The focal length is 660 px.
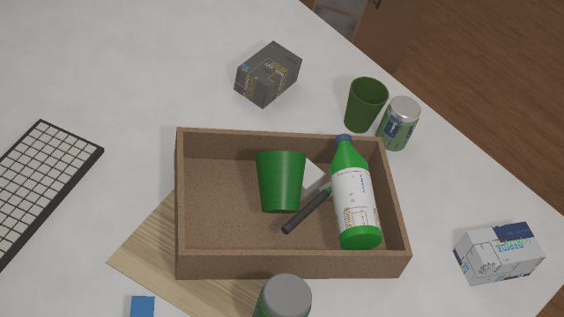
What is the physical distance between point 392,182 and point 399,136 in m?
0.15

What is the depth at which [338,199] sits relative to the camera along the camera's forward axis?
1088 millimetres

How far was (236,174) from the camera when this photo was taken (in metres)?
1.21

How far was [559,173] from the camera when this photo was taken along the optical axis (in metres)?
2.66

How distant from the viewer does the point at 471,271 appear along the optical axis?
1.14 metres

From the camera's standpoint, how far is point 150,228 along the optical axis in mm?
1103

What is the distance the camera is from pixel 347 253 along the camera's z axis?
3.457 feet

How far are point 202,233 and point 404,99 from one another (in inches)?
18.72

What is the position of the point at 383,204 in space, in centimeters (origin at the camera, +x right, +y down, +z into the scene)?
(18.4, 8.4, 118.5)

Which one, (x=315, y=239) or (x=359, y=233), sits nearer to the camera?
(x=359, y=233)

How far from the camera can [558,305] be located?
7.331ft

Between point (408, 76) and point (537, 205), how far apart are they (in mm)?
1626

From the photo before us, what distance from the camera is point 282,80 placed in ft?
4.37

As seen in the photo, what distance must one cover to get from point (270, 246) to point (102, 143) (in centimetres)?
35.9

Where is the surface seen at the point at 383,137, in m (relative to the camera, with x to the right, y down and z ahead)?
(0.203, -0.041, 1.305)

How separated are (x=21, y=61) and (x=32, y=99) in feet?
0.34

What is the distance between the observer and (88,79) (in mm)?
1295

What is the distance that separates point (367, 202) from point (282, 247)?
6.62 inches

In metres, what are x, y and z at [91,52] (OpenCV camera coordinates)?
(-0.383, -0.213, 1.345)
